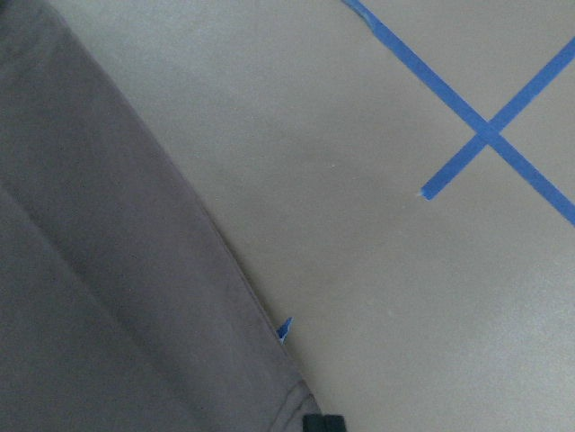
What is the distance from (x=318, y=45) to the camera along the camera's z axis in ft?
0.924

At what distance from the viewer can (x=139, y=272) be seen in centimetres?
26.3

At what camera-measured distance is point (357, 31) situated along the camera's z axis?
281 mm

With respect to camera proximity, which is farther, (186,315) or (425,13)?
(425,13)

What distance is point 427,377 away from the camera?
258 millimetres

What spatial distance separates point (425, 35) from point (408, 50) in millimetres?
16

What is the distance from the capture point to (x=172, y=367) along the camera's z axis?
0.256 m

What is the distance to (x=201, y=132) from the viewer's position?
0.917ft

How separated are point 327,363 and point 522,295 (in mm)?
129

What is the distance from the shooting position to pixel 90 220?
0.878 feet

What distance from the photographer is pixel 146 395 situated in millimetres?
256

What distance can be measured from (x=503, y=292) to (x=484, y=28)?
0.174 m

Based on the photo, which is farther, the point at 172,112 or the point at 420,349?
the point at 172,112

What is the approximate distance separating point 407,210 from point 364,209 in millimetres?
28

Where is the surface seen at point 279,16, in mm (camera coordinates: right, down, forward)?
(-6, -136, 285)

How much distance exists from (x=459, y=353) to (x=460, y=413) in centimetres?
3.6

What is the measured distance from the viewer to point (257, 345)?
254mm

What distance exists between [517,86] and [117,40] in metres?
0.273

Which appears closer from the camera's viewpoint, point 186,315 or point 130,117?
point 186,315

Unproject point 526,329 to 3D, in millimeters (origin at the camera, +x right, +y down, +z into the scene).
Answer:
(148, 71, 257)

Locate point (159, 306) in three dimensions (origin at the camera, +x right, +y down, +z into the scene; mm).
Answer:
(-81, 57, 260)
